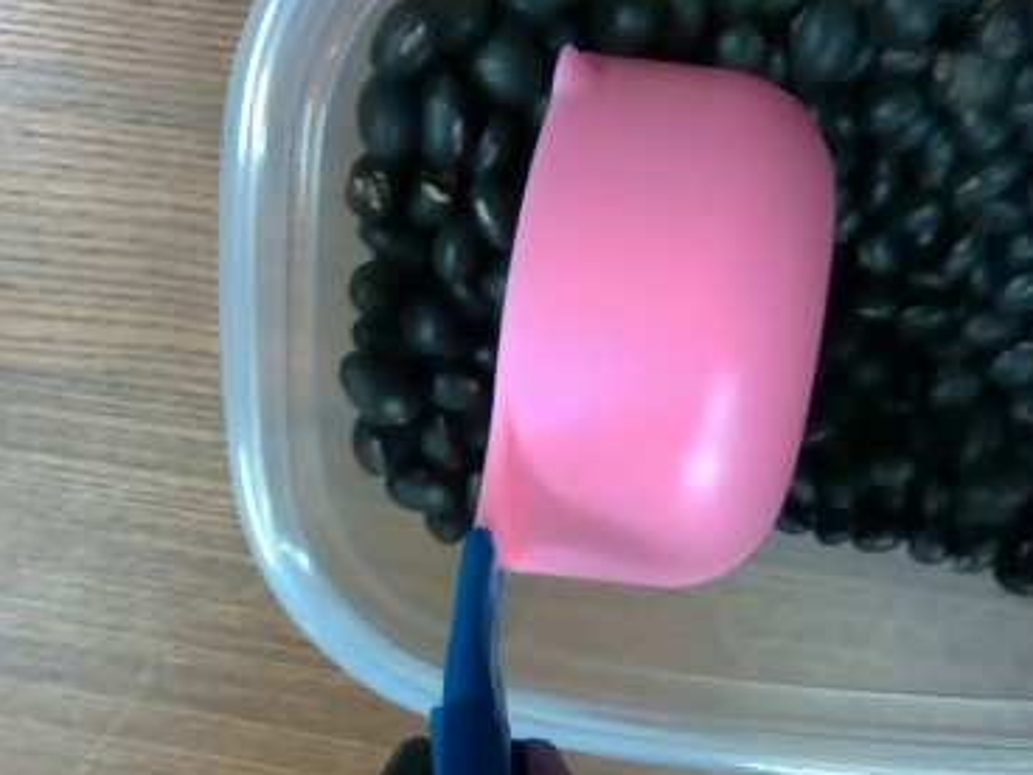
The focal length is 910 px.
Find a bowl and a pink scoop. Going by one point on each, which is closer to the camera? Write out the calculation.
Bowl: pixel (854, 666), depth ≈ 20.8 cm
Pink scoop: pixel (677, 212), depth ≈ 10.9 cm
Compare the depths: 10.9 < 20.8
Closer to the camera: pink scoop
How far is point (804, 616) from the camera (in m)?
0.20
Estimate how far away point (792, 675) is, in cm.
21.0
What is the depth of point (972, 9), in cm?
12.0
